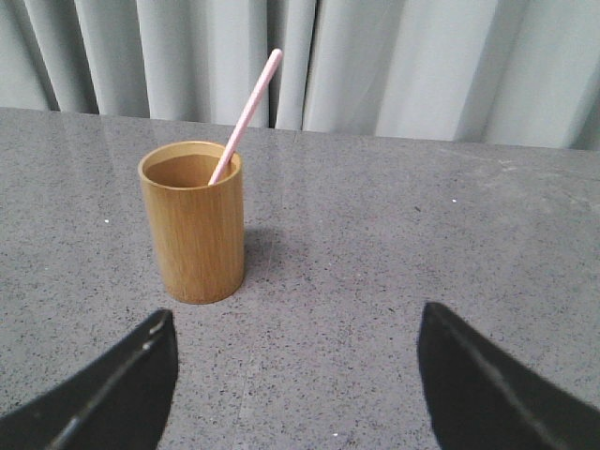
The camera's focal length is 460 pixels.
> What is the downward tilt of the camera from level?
38°
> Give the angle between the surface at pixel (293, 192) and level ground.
0°
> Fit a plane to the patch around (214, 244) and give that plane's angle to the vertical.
2°
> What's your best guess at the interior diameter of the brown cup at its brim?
75 millimetres
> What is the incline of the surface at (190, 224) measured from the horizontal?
89°
